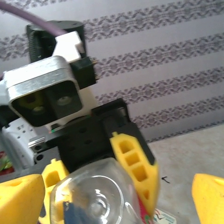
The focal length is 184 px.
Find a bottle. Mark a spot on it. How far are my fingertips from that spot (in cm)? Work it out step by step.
Where the fingertips would meet: at (118, 183), depth ~ 9.3 cm
Bottle: at (96, 196), depth ~ 9.7 cm
Forward = object depth - fingertip depth = 9.7 - 9.3 = 0.4 cm
Right of the fingertips ~ -1.2 cm
Down from the fingertips ~ 0.9 cm
Straight-line distance = sqrt(forward**2 + right**2 + down**2) = sqrt(0.4**2 + (-1.2)**2 + 0.9**2) = 1.6 cm
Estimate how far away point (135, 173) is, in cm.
13.7
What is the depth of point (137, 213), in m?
0.09
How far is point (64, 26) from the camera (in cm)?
18.6
